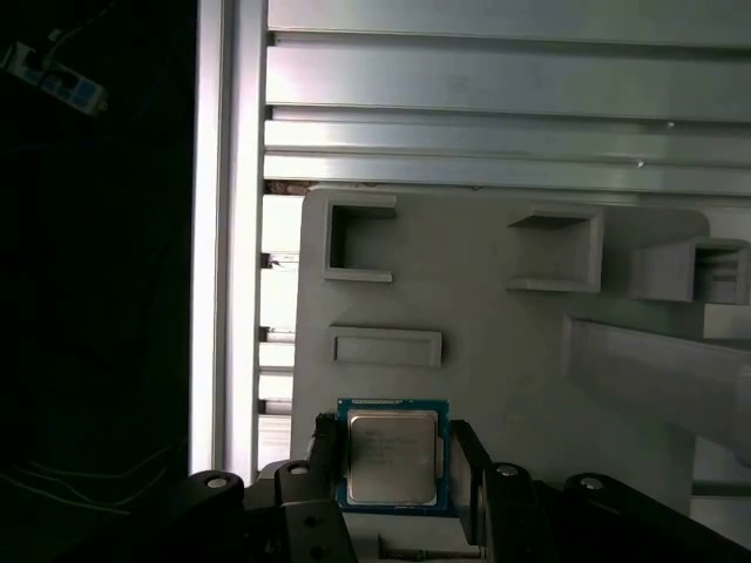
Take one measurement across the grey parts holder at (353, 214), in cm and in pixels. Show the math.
Real size ≈ 3.9 cm
Edge pixels: (356, 281), (361, 195)
Size in the image = √((361 − 356)² + (281 − 195)²) = 86 px
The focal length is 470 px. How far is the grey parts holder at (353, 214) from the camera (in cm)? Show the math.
Distance from the camera = focal length × real size ÷ size in the image = 470 × 3.9 ÷ 86 = 21.3 cm
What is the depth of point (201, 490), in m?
0.099
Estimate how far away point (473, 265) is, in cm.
24.4
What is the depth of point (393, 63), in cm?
24.9
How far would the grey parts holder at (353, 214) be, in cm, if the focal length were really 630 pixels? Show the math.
Distance from the camera = focal length × real size ÷ size in the image = 630 × 3.9 ÷ 86 = 28.6 cm
